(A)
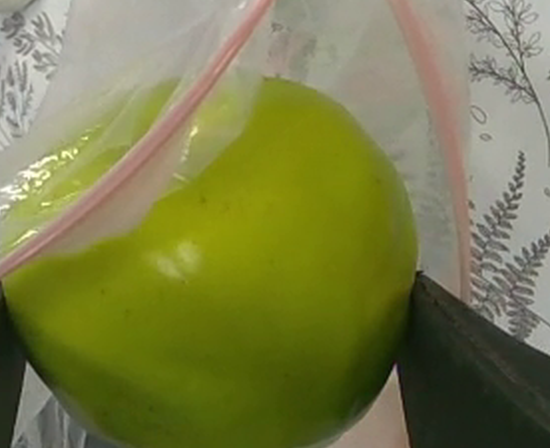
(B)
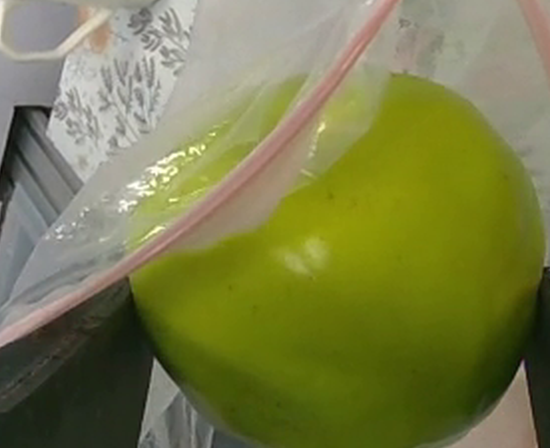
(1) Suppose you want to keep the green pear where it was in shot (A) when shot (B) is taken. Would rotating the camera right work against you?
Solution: no
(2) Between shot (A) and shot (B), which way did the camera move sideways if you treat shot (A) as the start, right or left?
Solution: left
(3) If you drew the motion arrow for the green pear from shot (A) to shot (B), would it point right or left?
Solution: right
